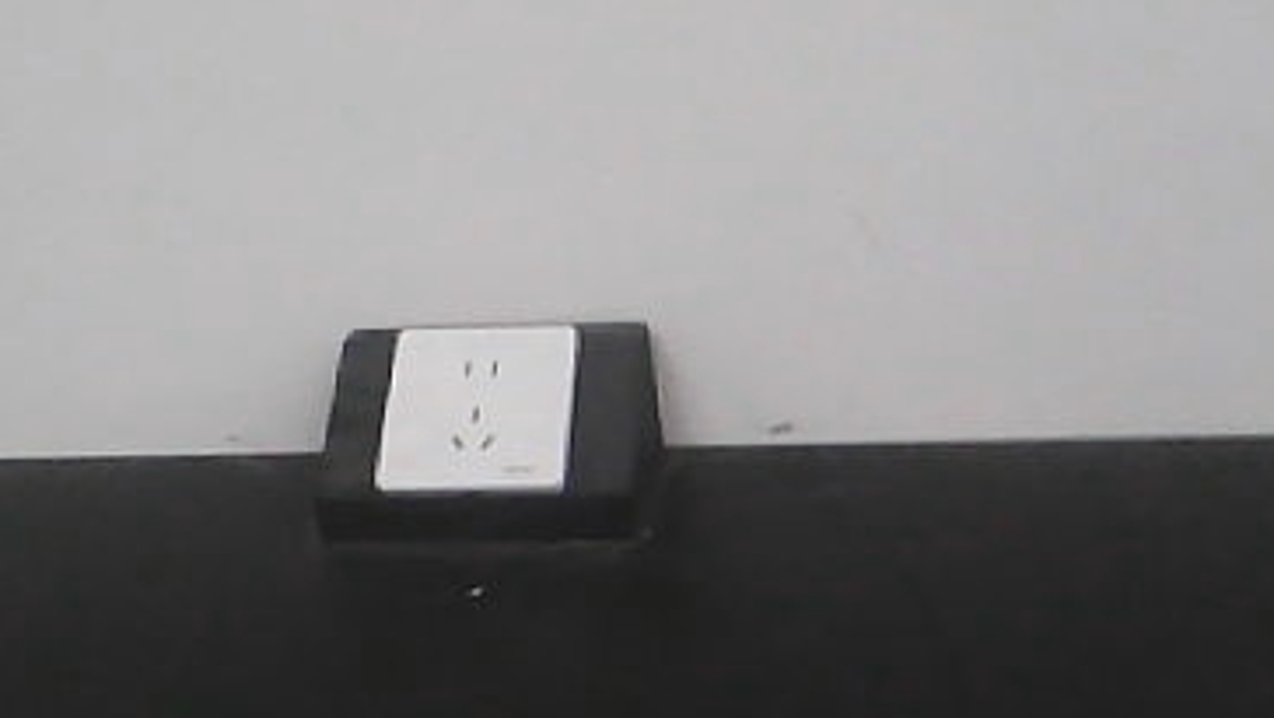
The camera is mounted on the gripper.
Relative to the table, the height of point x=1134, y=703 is 0.0 centimeters.
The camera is 37.9 centimeters above the table.
